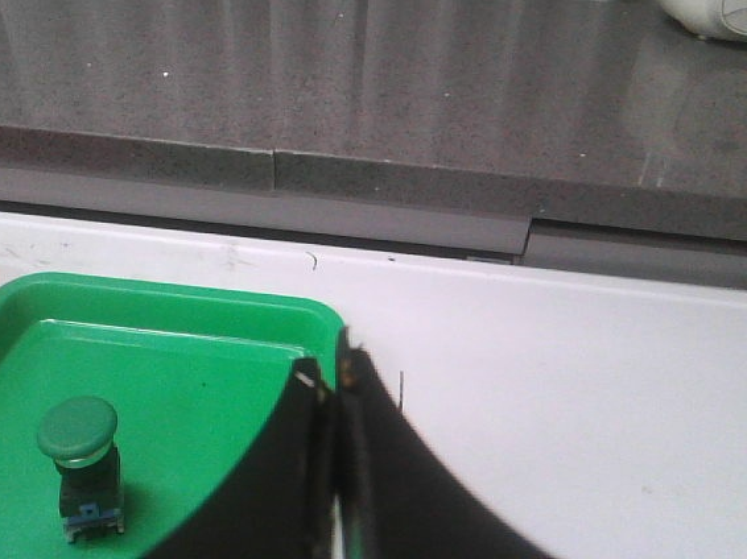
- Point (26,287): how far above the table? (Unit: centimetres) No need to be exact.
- It's 3 cm up.
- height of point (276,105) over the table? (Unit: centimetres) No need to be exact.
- Its height is 10 cm.
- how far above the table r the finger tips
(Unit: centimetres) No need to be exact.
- The tips are 25 cm up.
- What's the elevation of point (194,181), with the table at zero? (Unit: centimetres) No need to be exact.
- Its height is 6 cm.
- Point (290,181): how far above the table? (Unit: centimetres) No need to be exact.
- Its height is 7 cm.
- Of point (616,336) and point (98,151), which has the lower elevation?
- Point (616,336) is lower.
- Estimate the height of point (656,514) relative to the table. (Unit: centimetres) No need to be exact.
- It's 0 cm up.
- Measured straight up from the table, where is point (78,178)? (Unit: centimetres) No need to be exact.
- Its height is 4 cm.
